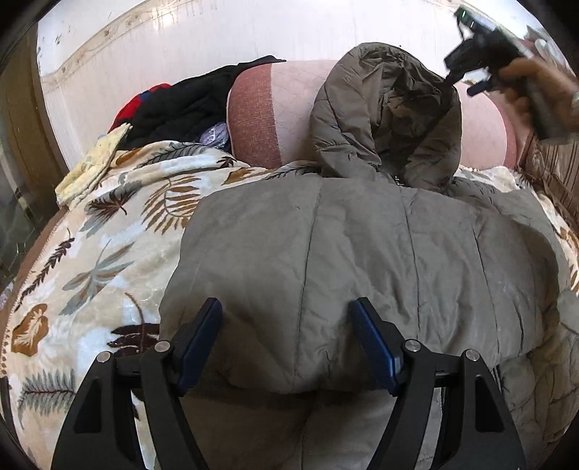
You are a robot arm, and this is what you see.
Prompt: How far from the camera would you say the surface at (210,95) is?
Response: Roughly 17.0 inches from the viewpoint.

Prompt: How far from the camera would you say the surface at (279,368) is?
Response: Roughly 4.0 inches from the viewpoint.

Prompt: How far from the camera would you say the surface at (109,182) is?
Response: Roughly 14.6 inches from the viewpoint.

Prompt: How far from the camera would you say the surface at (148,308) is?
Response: Roughly 7.2 inches from the viewpoint.

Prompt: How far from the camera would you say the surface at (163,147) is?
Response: Roughly 15.5 inches from the viewpoint.

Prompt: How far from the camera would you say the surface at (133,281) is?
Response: Roughly 7.5 inches from the viewpoint.

